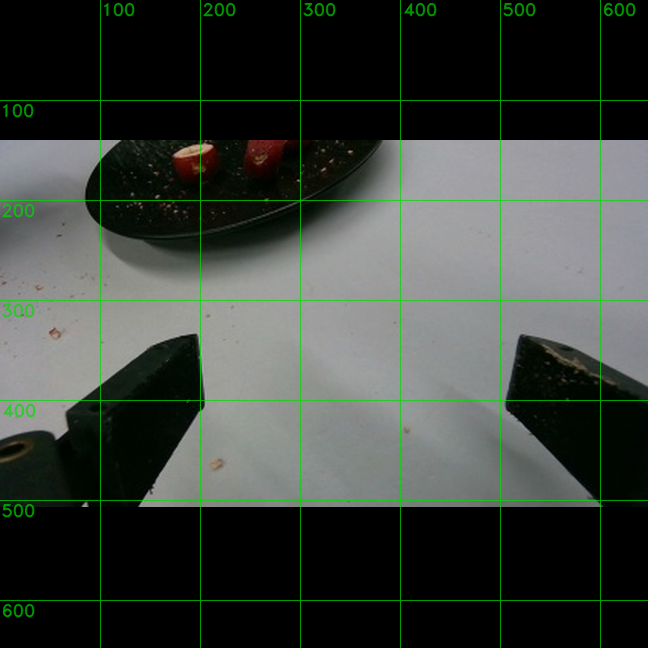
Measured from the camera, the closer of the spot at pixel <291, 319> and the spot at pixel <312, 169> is the spot at pixel <291, 319>.
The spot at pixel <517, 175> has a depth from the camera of 186 millimeters.
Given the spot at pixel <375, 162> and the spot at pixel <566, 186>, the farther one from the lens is the spot at pixel <375, 162>.
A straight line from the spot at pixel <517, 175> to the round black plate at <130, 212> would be 226 millimeters long.
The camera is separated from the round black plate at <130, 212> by 198 millimeters.
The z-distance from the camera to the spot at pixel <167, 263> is 192 millimeters.
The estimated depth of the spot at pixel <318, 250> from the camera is 177 millimeters.
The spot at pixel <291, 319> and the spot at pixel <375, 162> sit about 135 millimeters from each other.
